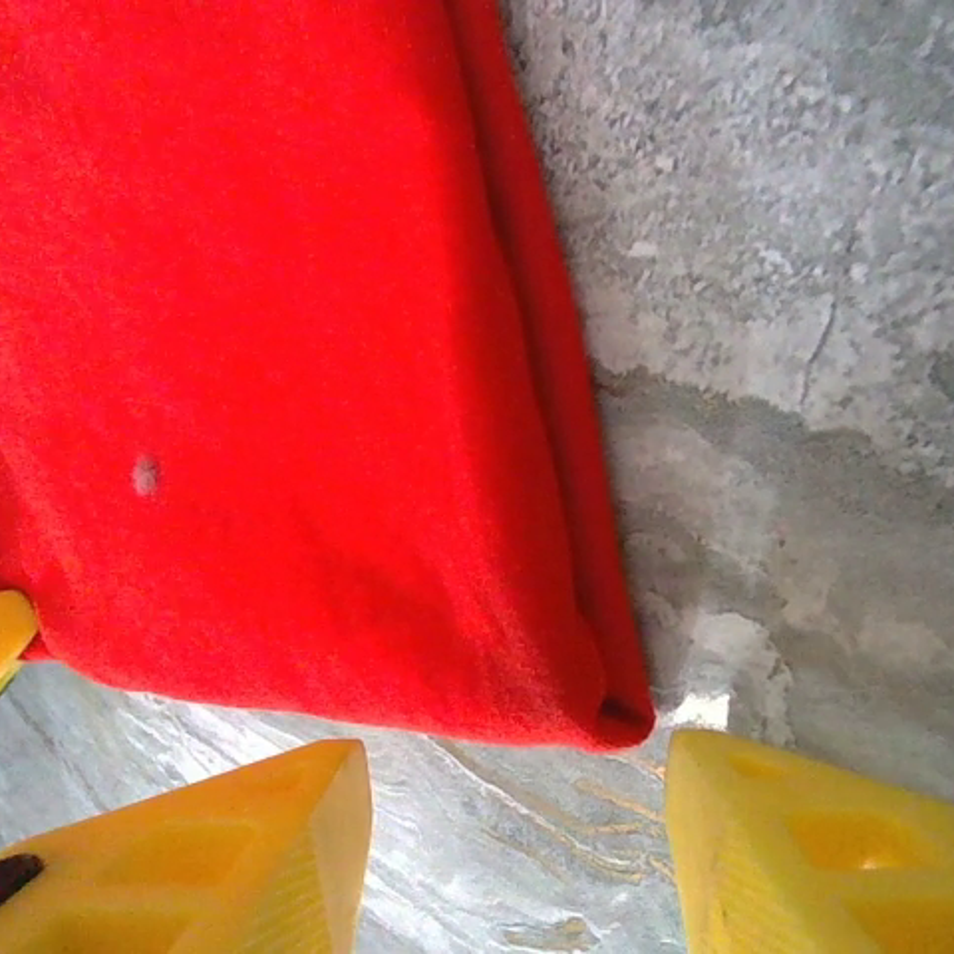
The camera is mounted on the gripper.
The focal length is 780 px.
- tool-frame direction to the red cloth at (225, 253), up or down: up
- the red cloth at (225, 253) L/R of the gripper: left
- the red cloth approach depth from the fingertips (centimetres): 6.1
